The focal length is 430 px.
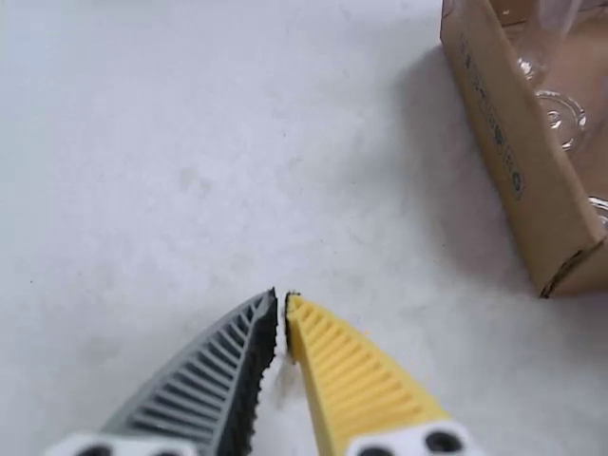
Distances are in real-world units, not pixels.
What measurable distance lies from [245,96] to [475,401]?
0.610 ft

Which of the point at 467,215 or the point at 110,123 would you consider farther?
the point at 110,123

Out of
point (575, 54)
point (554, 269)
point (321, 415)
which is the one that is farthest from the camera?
point (575, 54)

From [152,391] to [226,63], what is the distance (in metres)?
0.212

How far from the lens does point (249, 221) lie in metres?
0.201

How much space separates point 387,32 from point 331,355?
20.4 centimetres

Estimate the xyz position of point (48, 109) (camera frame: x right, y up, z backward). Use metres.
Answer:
(-0.155, 0.072, -0.260)

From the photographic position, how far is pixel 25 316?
0.640 ft

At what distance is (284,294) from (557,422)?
10.8 centimetres

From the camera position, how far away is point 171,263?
0.197 m

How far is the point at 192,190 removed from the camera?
21.5cm

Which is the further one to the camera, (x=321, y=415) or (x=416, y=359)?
(x=416, y=359)

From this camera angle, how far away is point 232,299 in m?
0.184

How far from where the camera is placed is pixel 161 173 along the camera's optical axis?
223 mm

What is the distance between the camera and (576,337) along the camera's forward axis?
0.513 ft

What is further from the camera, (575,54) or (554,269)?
(575,54)

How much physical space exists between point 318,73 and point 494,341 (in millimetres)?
163

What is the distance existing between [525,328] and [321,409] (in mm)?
106

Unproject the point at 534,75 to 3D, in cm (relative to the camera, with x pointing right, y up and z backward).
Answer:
(10.9, 7.3, -20.4)

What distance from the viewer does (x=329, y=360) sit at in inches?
4.08

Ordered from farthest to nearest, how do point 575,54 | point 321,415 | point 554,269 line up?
point 575,54 → point 554,269 → point 321,415

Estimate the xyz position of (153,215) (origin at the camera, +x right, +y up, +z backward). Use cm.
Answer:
(-7.4, 0.7, -21.1)

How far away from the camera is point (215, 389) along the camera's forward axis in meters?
0.092
